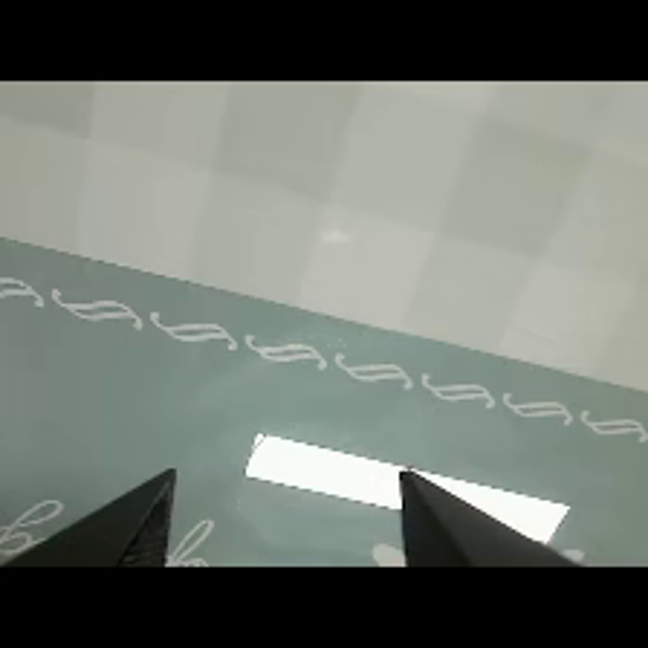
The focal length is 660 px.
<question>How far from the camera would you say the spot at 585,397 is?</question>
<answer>26.6 cm.</answer>
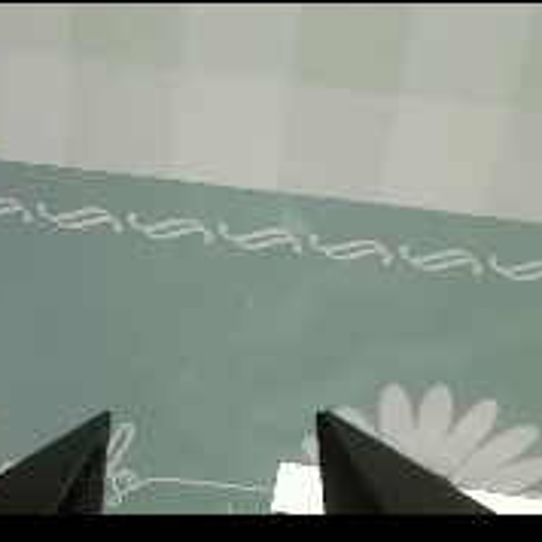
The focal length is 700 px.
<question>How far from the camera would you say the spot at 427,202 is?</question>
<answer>26.9 cm.</answer>
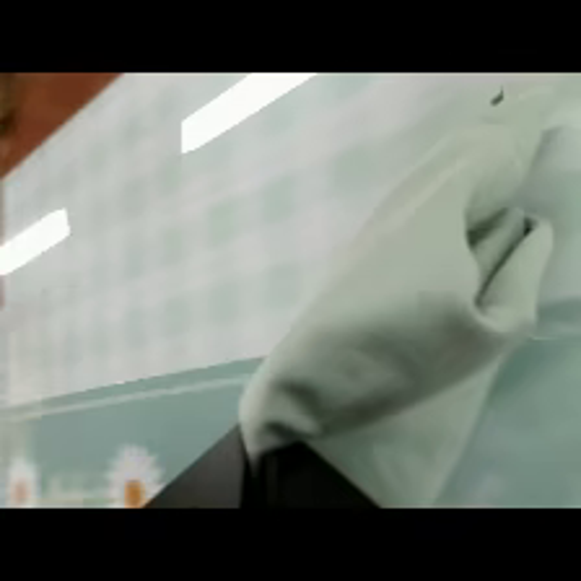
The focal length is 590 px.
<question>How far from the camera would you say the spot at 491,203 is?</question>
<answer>35.5 cm.</answer>
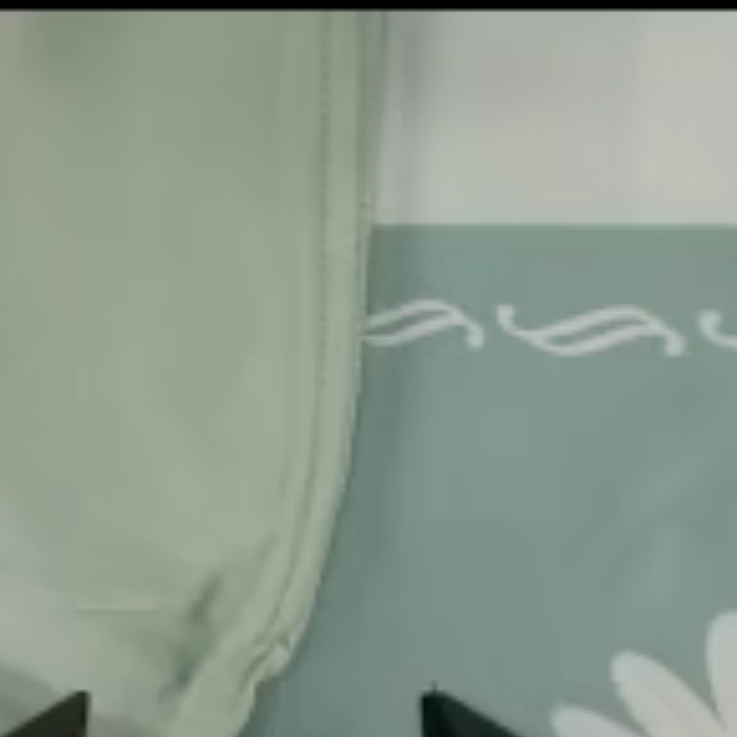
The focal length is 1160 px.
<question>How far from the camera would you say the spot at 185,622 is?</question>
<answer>27.4 cm.</answer>
